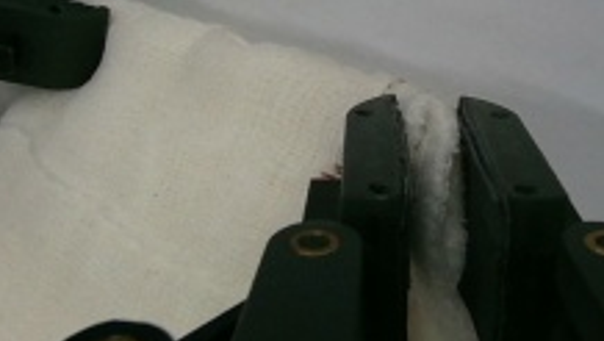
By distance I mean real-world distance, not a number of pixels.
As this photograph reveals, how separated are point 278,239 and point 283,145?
34 mm

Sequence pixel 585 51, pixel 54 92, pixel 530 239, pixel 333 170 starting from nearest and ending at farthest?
pixel 530 239
pixel 333 170
pixel 585 51
pixel 54 92

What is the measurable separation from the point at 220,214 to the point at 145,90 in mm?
40

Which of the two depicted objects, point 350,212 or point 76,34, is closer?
point 350,212

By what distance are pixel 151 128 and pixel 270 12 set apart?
0.056m

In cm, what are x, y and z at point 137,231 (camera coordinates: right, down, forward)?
(-2.7, 1.0, 10.6)

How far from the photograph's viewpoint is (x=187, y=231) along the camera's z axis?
10.1 centimetres

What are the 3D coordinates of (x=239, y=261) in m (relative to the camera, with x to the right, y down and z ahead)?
(-0.009, 0.014, 0.095)

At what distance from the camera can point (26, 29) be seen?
5.61 inches

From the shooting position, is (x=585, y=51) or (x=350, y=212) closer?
(x=350, y=212)

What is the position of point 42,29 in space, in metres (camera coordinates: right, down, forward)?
(-0.057, -0.032, 0.139)

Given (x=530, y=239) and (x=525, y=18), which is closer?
(x=530, y=239)

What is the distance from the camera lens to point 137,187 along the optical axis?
111 millimetres

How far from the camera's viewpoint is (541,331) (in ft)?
0.238

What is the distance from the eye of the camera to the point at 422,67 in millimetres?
132

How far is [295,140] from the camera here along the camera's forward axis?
9.9cm

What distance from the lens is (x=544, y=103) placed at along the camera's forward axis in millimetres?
117

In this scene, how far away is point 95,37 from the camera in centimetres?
14.0

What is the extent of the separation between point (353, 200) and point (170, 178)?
4.5cm

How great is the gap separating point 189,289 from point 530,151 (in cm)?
5.5

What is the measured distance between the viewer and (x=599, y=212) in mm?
106

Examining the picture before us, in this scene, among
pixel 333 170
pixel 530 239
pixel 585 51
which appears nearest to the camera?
pixel 530 239
